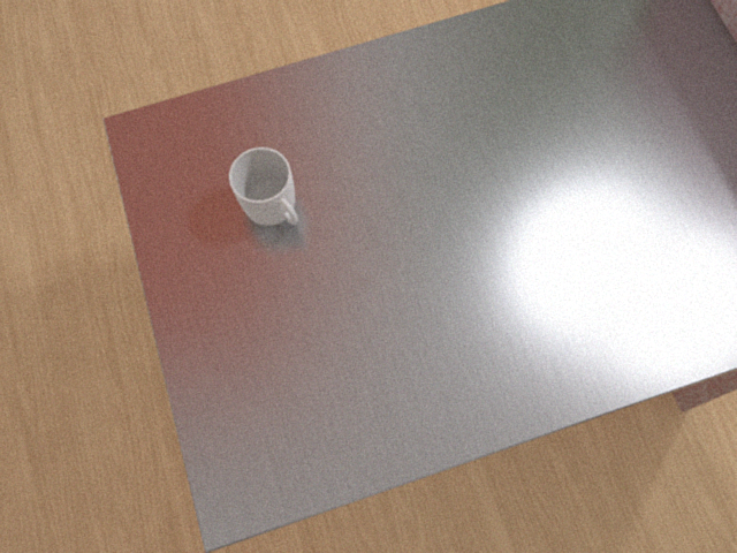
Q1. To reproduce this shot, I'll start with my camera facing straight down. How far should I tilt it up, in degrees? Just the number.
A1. 20

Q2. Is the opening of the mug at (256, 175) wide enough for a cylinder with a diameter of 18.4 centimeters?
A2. No.

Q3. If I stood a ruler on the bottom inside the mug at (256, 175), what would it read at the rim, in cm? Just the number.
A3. 9.4

